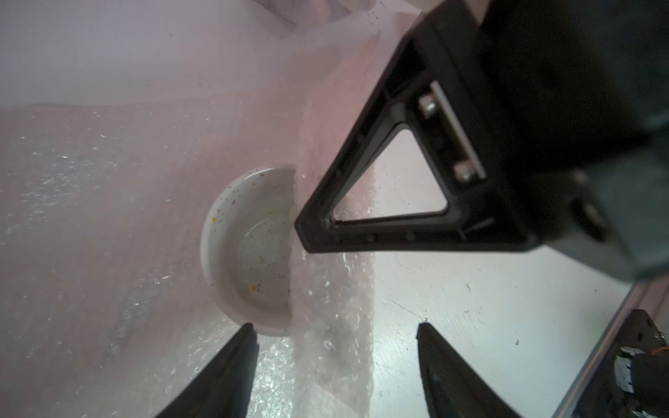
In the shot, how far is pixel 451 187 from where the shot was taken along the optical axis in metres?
0.069

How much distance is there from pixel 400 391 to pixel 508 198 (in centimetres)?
22.2

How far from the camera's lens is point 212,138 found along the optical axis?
224mm

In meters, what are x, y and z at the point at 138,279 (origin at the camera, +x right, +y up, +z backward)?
(-0.150, -0.053, -0.179)

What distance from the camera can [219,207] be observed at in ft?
0.416

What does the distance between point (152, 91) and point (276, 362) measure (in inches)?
10.03

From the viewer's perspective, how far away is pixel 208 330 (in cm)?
18.3

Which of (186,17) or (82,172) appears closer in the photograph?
(82,172)

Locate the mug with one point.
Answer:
[250,249]

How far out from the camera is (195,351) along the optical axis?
178 millimetres

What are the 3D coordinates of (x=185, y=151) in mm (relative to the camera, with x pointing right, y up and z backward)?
(-137, 47, -214)

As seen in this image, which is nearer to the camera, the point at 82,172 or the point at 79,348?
the point at 79,348

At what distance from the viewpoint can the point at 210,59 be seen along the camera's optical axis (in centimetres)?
24.7

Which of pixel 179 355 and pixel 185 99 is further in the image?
pixel 185 99

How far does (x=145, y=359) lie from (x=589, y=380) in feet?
1.491

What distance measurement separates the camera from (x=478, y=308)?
10.19 inches

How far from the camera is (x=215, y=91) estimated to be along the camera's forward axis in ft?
0.780

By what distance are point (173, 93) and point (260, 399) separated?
0.264 meters
